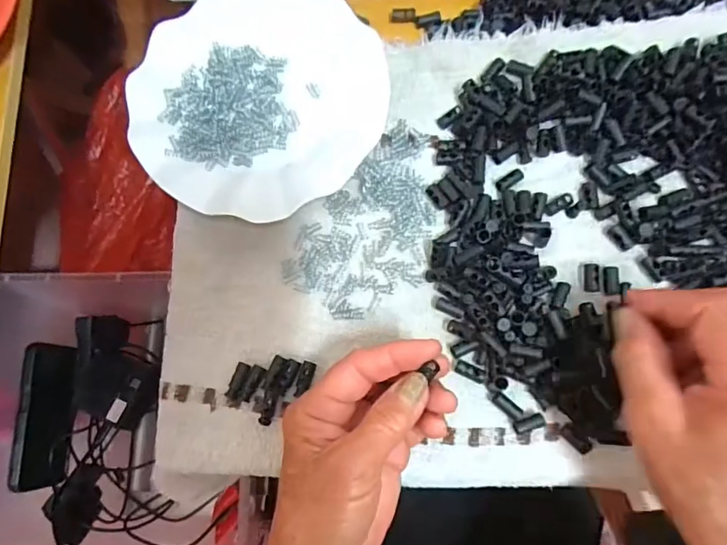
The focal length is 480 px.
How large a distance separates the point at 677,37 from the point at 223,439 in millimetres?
410

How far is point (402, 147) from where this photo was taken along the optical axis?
356 millimetres

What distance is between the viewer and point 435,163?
1.164ft

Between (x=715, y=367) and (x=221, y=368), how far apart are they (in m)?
0.267

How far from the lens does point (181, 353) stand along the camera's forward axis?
0.317 metres

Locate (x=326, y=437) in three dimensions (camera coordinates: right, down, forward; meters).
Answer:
(-0.020, 0.087, 0.248)

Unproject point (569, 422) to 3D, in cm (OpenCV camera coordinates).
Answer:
(12.8, 9.5, 30.7)

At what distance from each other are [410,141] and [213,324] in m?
0.192

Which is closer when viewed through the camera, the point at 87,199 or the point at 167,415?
the point at 167,415

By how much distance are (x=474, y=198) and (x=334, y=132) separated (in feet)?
0.359

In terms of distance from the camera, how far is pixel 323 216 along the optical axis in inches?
13.36

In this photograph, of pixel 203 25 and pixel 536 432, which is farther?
pixel 203 25

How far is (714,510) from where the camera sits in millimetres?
214

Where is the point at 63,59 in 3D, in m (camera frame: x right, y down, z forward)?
(-0.450, -0.318, 0.699)

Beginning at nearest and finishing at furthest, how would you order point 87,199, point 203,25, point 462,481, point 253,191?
point 462,481 → point 253,191 → point 203,25 → point 87,199

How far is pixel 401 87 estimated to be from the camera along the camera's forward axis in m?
0.374

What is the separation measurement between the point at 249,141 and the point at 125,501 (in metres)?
0.474

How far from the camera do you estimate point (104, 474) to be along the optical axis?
0.551 m

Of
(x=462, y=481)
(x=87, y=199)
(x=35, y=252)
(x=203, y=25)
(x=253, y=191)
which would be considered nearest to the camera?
(x=462, y=481)

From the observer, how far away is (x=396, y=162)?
353 mm

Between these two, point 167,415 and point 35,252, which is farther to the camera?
point 35,252

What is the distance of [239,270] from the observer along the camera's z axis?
33.0 cm

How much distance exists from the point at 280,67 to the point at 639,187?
10.66 inches
